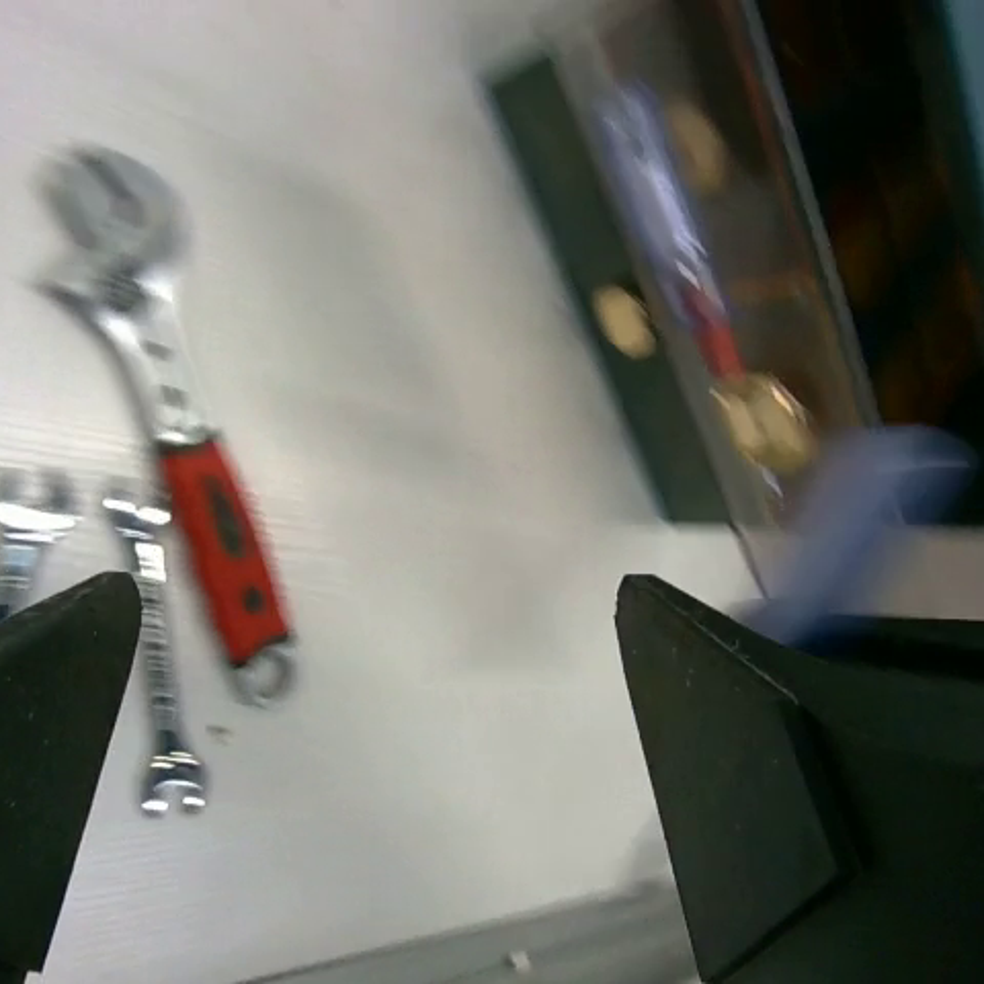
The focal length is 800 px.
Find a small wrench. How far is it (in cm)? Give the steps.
Location: (177, 769)
Edges: (136, 504), (173, 791)
Apparent span = sqrt((173 - 136)^2 + (791 - 504)^2) = 289 px
Actual span: about 12.6 cm
Depth = focal length * actual span / apparent span = 800 * 12.6 / 289 = 34.9 cm
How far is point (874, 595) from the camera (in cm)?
18.6
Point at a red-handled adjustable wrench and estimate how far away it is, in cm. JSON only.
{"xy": [111, 203], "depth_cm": 32.5}
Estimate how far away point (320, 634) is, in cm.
39.7
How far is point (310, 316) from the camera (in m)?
0.399
